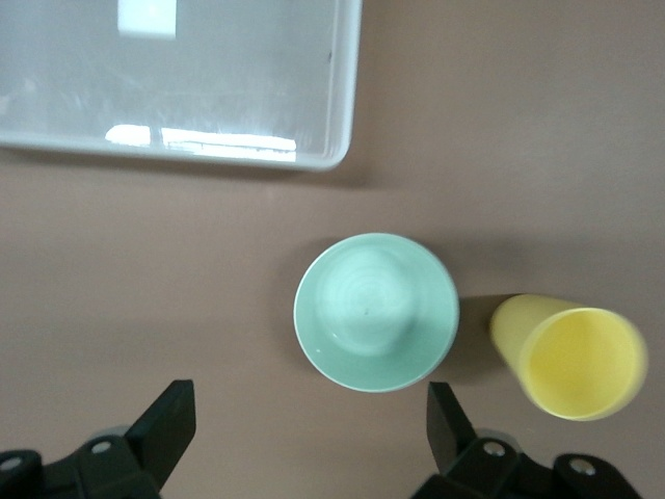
Going by the photo, to move the cup to where the bowl seen at (x=377, y=306) is, would you go right or left? -> left
Would a 0.3 meters advance along the gripper axis move the fingertips beyond the level of the bowl seen at (x=377, y=306)? -> yes
Moving the gripper 0.3 meters ahead, are its fingertips carried past the cup? -> yes
